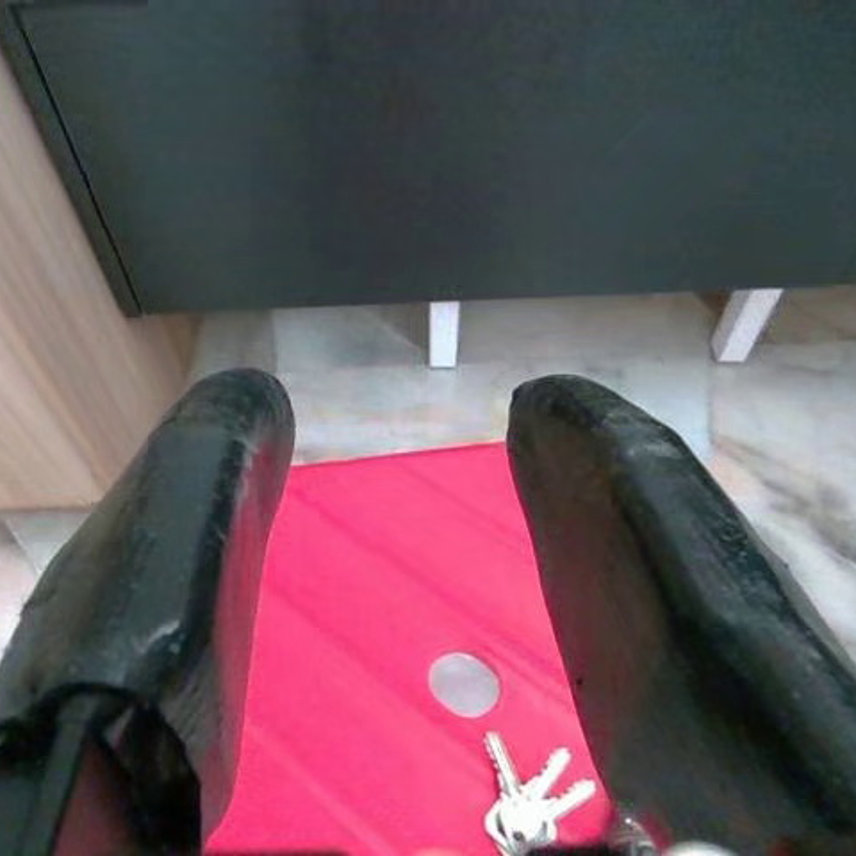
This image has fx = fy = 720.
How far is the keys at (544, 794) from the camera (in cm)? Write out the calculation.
Actual size ~ 3.9 cm
Edge pixels: (498, 794), (592, 794)
Size in pixels = 592 - 498 = 94 px
Distance from the camera = focal length * actual size / size in pixels = 720 * 3.9 / 94 = 29.9 cm
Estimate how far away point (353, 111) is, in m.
0.601
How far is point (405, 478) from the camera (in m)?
0.408
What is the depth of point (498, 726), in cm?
31.9
